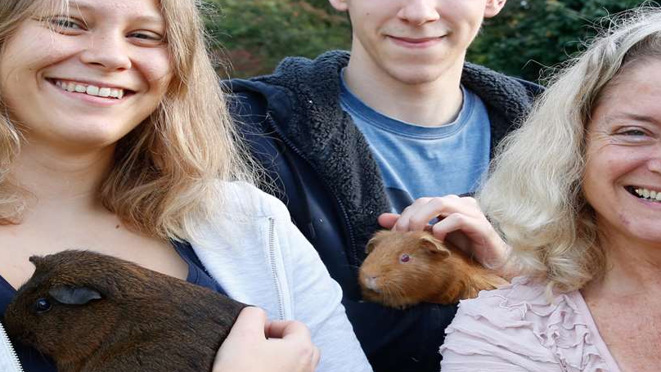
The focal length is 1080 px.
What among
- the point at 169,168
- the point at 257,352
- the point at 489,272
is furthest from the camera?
the point at 489,272

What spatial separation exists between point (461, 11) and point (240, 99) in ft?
2.47

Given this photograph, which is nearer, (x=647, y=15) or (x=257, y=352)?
(x=257, y=352)

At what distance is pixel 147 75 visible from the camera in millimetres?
2583

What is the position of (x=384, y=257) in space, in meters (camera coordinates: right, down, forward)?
(0.16, 0.21, 3.13)

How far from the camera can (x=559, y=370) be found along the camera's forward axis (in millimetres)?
2424

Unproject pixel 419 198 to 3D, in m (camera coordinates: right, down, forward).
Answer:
(0.28, 0.04, 3.39)

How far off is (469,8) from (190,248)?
1300 millimetres

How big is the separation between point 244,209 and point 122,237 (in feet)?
0.99

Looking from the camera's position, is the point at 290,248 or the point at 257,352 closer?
the point at 257,352

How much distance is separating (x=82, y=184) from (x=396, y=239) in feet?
2.98

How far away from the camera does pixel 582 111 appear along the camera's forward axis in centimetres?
266

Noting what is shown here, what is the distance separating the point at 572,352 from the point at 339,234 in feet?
3.21

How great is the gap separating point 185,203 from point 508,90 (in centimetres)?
146

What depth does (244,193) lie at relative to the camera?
2.76 m

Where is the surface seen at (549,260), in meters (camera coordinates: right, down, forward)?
(0.55, 0.19, 2.64)

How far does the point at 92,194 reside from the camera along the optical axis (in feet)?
8.96

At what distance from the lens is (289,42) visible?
20.3 meters

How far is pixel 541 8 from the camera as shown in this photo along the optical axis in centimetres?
1781

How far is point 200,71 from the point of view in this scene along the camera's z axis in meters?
2.78

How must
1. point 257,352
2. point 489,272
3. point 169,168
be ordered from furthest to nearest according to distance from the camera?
point 489,272, point 169,168, point 257,352

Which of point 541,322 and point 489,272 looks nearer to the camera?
point 541,322

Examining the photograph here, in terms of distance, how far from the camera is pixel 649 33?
101 inches
